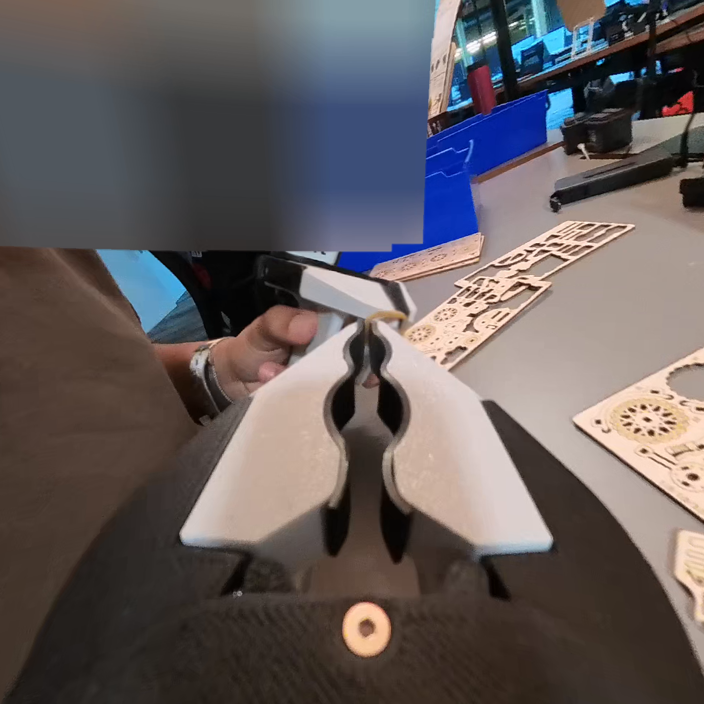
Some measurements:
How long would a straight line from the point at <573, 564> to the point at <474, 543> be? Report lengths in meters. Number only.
0.015
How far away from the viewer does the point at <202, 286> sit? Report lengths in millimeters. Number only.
1173
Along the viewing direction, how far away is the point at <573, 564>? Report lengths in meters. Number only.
0.059
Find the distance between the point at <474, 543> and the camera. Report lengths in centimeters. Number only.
6.3
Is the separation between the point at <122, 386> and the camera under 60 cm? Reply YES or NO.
YES
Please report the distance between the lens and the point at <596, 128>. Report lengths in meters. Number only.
0.644
